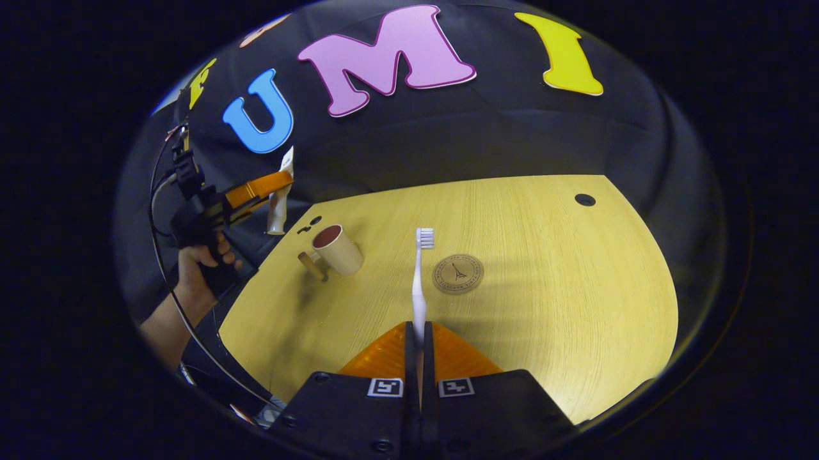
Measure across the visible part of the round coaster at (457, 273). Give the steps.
True span ≈ 8.6 cm
Opposite edges: (432, 274), (482, 274)
Span in the image = 482 - 432 = 50 px
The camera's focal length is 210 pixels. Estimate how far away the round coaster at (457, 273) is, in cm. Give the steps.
Depth = focal length · true span / span in the image = 210 · 8.6 / 50 = 36.1 cm
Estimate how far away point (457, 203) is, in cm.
50.2
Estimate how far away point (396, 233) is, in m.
0.486
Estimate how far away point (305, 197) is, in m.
0.743
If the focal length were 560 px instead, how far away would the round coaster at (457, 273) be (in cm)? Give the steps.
Depth = focal length · true span / span in the image = 560 · 8.6 / 50 = 96.3 cm
